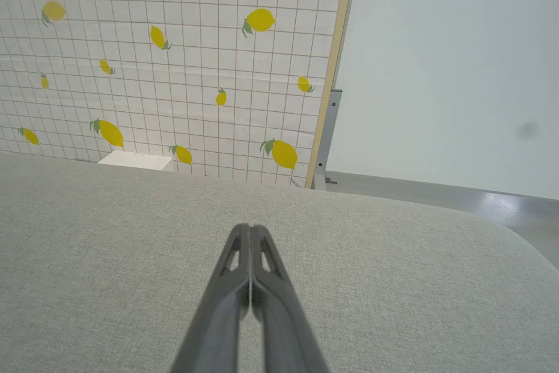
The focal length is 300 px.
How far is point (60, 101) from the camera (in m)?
0.964
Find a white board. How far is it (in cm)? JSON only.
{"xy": [481, 79], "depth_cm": 86.1}
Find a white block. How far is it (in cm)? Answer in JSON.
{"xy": [128, 157], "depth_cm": 99.3}
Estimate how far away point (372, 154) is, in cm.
104.7
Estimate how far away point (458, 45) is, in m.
0.829
